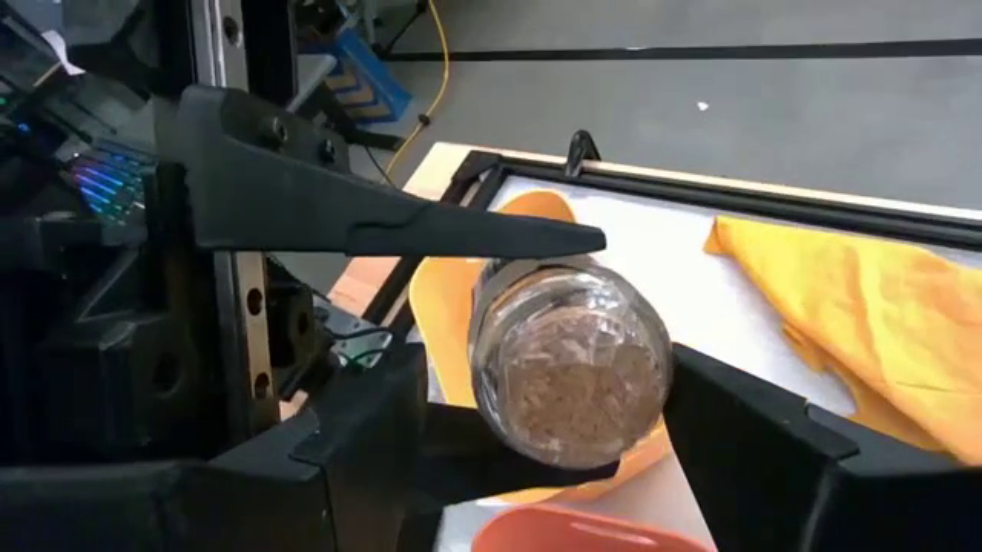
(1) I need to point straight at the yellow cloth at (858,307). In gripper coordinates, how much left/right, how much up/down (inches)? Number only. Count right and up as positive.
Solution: 10.9, -4.2
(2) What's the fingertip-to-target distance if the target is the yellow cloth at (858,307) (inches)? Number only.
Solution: 15.8
